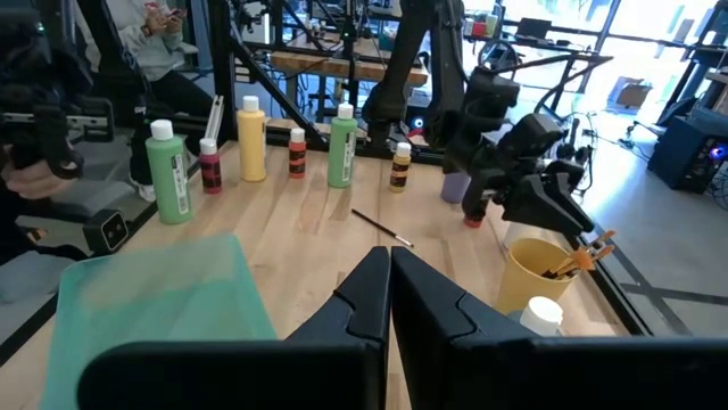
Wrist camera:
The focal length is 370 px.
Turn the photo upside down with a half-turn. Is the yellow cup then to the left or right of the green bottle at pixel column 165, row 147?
Left.
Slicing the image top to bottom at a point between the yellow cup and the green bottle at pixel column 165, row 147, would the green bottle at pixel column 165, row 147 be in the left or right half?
Left.
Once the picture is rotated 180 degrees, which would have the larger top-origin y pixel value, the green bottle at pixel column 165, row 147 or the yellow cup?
The green bottle.
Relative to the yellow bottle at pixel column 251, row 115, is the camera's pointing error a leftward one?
No.
